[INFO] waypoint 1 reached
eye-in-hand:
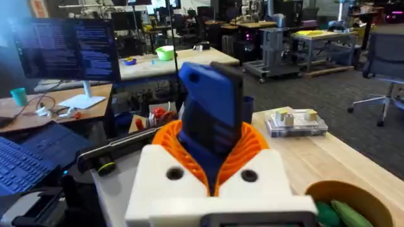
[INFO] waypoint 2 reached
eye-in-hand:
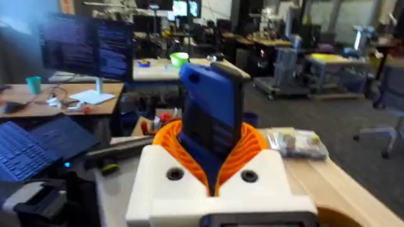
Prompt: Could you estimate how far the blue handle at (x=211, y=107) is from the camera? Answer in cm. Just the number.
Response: 16.2

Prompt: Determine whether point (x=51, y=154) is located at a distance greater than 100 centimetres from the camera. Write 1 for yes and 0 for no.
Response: 0

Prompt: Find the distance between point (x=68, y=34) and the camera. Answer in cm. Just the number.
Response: 131.6

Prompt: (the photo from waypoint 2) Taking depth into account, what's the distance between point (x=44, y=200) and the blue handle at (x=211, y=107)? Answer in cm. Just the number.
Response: 35.3

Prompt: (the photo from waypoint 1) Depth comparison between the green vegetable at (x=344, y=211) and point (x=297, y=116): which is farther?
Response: point (x=297, y=116)

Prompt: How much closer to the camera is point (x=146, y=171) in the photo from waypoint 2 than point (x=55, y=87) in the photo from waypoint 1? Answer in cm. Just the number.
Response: 148.3

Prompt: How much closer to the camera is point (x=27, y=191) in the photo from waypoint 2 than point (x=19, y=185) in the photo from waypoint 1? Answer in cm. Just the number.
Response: 26.2

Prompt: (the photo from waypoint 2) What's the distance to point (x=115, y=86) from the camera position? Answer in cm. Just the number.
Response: 157.4

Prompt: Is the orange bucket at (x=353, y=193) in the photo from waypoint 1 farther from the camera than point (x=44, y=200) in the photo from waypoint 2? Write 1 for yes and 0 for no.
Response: 1

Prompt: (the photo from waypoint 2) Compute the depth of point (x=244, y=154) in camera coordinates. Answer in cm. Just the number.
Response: 15.4

